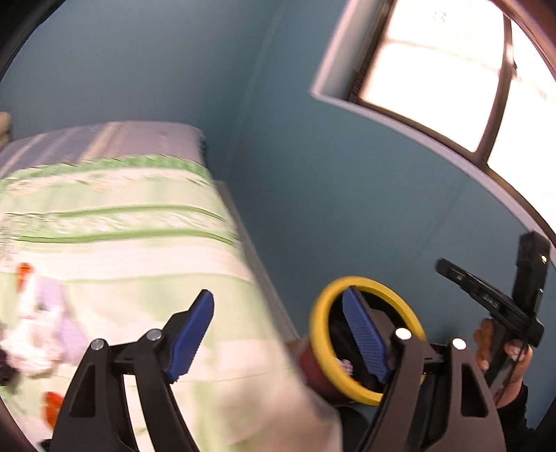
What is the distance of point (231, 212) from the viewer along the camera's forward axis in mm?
1427

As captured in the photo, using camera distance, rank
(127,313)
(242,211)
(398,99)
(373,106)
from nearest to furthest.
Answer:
(127,313), (398,99), (373,106), (242,211)

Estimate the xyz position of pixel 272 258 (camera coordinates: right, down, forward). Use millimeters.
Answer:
(-24, 106, 1032)

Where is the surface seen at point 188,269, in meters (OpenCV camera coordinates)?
(-0.147, 0.055, 0.328)

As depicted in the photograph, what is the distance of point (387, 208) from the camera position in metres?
0.504

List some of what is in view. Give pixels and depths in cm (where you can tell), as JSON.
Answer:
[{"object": "bright window", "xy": [434, 70]}, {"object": "bed", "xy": [139, 243], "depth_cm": 33.3}, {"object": "yellow-rimmed bin", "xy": [321, 313], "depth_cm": 32.6}, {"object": "blue wall", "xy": [348, 191], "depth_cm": 62.2}]

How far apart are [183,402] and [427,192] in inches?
23.24

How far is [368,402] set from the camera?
0.219 m

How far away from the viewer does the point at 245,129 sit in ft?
4.331

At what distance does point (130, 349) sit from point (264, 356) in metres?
0.240

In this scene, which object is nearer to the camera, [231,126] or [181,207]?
[181,207]

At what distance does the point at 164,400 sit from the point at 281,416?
0.798 feet

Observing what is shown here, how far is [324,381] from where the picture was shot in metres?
0.284

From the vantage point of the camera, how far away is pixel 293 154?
863 mm

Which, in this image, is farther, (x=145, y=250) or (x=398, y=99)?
(x=398, y=99)

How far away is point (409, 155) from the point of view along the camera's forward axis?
0.432m

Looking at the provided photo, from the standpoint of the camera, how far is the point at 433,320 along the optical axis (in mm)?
378

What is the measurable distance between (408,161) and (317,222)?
1.284 ft
